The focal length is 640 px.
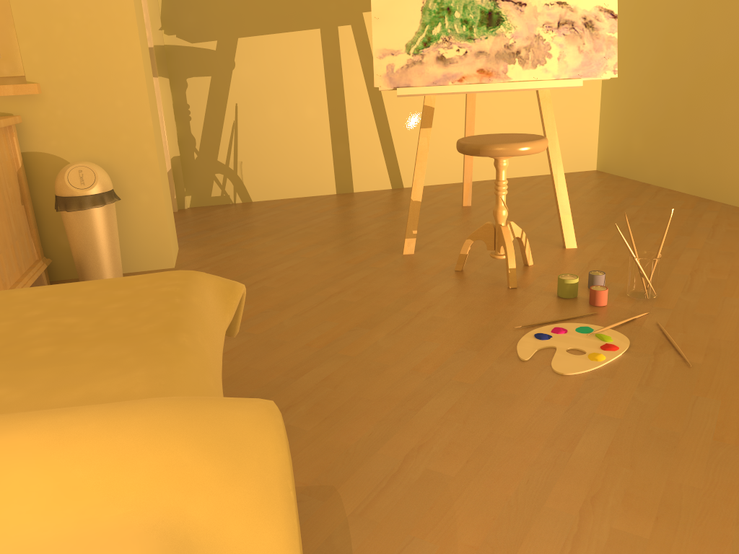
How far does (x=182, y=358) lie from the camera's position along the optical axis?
101cm

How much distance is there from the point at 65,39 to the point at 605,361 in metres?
2.37

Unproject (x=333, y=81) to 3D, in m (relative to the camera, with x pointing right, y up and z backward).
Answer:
(-0.24, 1.29, -4.22)

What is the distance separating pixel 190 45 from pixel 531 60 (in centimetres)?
222

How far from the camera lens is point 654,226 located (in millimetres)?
3211

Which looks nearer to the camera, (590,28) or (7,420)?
(7,420)

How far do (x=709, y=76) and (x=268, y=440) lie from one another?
12.3 feet

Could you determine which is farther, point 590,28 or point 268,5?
point 268,5

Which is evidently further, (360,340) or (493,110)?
(493,110)

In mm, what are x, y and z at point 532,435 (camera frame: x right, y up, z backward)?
(385, -373, -1506)

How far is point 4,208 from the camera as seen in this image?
2409 mm

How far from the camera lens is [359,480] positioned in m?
1.38

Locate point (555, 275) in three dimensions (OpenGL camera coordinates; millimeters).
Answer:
(751, 7, -2586)

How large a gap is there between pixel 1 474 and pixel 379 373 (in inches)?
49.4

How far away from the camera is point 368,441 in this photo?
1516 millimetres

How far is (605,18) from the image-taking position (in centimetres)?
274

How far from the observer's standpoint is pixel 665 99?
3991mm

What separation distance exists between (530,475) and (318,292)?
1339 millimetres

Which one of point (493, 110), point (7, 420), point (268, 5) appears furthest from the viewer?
point (493, 110)

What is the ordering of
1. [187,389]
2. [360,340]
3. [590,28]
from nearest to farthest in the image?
[187,389] < [360,340] < [590,28]

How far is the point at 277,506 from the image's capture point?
693mm

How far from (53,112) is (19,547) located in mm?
2440

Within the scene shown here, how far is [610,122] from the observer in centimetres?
459
